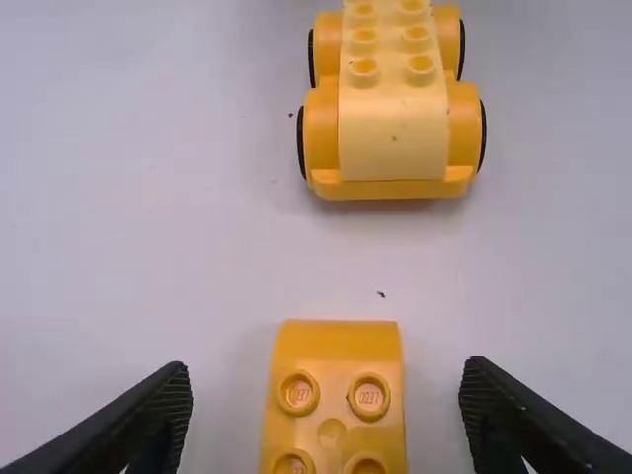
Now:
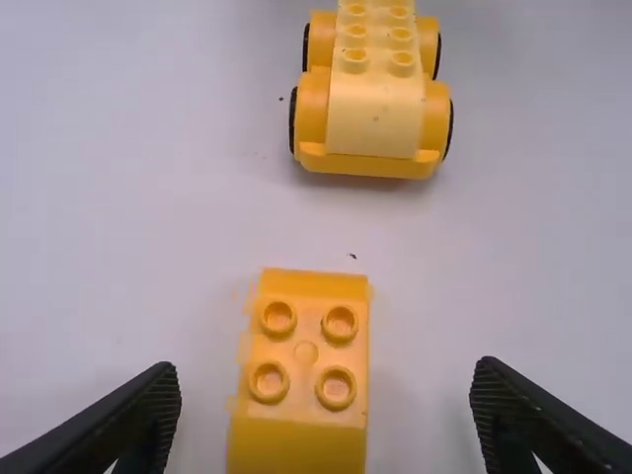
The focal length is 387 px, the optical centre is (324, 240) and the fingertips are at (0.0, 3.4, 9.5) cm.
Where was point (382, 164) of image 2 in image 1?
[407, 186]
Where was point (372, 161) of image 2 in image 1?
[395, 184]
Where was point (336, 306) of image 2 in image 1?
[363, 376]
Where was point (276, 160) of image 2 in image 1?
[289, 183]
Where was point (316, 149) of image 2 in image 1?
[330, 177]
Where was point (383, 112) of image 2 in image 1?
[402, 129]
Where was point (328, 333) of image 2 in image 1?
[355, 409]
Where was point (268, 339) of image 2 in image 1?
[288, 418]
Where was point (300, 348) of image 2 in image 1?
[325, 428]
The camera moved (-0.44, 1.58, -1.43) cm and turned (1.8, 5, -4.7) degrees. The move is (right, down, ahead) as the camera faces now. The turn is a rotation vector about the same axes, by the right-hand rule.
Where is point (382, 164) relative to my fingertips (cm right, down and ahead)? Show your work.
Match in image 1: (407, 186)
Lens distortion: small
With the camera's turn undone = (407, 186) rotated by (-1.8, -5, 4.7) degrees = (376, 205)
Shift in y = 205 - 164 = 41 px
Pixels from centre = 205 - 240 = -35 px
Depth = (focal length × move down - pixels from centre × move ahead) / shift = (387 × 1.58 - (-35) × (-1.43)) / 41 = (611.46 - 50.05) / 41 = 561.41 / 41 = 13.7 cm
Right of the camera = (x - centre x) × depth / focal length = (382 - 324) × 13.7 / 387 = 2.1 cm
Down from the camera = (y - centre y) × depth / focal length = (164 - 240) × 13.7 / 387 = -2.7 cm
From the fingertips = (right, down, depth) - fingertips = (2.1, -2.7, 13.7) - (0.0, 3.4, 9.5) = (2.1, -6.1, 4.2) cm
Would the fingertips close on that exact spot? no
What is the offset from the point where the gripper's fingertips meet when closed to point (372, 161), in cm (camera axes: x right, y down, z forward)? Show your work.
Match in image 1: (395, 184)
Lens distortion: small
With the camera's turn undone = (395, 184) rotated by (-1.8, -5, 4.7) degrees = (364, 202)
Shift in y = 202 - 161 = 41 px
Pixels from centre = 202 - 240 = -38 px
Depth = (focal length × move down - pixels from centre × move ahead) / shift = (387 × 1.58 - (-38) × (-1.43)) / 41 = (611.46 - 54.34) / 41 = 557.12 / 41 = 13.6 cm
Right of the camera = (x - centre x) × depth / focal length = (372 - 324) × 13.6 / 387 = 1.7 cm
Down from the camera = (y - centre y) × depth / focal length = (161 - 240) × 13.6 / 387 = -2.8 cm
From the fingertips = (right, down, depth) - fingertips = (1.7, -2.8, 13.6) - (0.0, 3.4, 9.5) = (1.7, -6.2, 4.1) cm
Would the fingertips close on that exact spot? no
